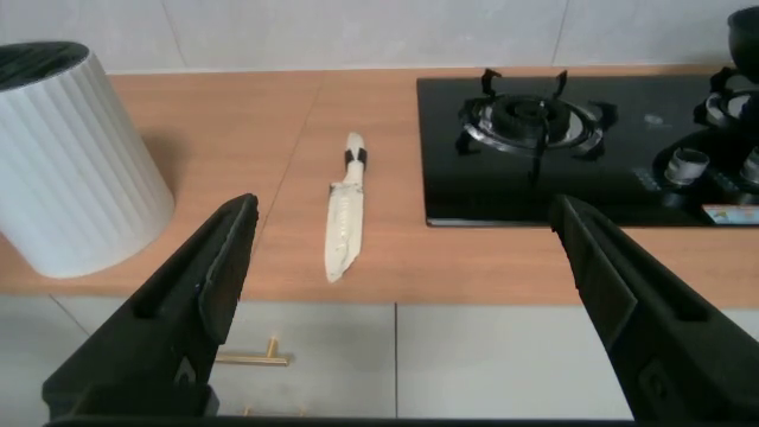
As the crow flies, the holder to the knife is 10.7 inches.
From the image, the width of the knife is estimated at 1.7 inches.
